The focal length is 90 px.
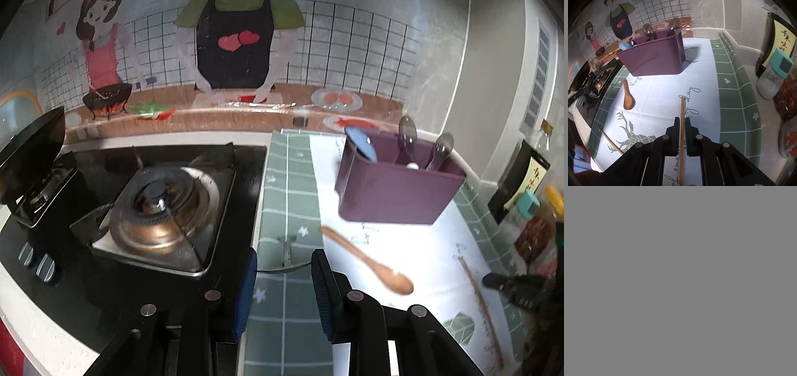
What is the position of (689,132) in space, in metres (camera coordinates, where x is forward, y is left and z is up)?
(0.085, -0.008, -0.036)

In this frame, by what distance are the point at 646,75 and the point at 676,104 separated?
14.6cm

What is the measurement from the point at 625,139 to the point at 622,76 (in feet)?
0.80

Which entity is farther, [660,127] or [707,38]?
[707,38]

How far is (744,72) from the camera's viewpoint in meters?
0.16

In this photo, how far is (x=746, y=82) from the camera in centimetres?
14.9

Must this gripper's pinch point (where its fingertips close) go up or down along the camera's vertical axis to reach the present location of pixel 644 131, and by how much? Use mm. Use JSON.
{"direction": "down", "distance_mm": 32}

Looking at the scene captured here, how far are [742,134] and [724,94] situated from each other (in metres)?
0.09

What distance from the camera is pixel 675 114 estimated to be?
0.17 metres

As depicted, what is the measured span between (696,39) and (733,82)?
0.930 ft

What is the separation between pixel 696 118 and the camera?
0.504 feet

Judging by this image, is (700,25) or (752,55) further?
(700,25)

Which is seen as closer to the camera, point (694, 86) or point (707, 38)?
point (694, 86)

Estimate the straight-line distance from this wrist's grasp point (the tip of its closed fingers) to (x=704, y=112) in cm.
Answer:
5.0

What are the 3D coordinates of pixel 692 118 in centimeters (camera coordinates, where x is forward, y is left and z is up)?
(15.6, -1.9, -3.7)

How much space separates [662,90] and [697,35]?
0.33m

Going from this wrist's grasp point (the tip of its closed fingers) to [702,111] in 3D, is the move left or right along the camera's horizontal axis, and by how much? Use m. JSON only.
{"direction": "right", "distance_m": 0.037}

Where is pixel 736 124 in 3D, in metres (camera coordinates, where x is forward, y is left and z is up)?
(0.130, -0.097, -0.049)

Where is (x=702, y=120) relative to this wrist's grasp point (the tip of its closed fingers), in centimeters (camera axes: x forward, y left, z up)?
(2.1, -3.5, -0.4)

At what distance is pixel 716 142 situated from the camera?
0.405ft

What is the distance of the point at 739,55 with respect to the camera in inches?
7.61

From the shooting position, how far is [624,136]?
15.5cm

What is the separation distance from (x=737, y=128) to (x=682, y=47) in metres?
0.23

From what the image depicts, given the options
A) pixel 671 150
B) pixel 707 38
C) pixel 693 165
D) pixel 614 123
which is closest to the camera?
pixel 671 150

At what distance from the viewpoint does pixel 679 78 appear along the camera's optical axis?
216 millimetres

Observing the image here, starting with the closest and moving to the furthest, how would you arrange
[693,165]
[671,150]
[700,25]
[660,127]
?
[671,150], [693,165], [660,127], [700,25]

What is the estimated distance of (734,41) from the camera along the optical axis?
0.649 ft
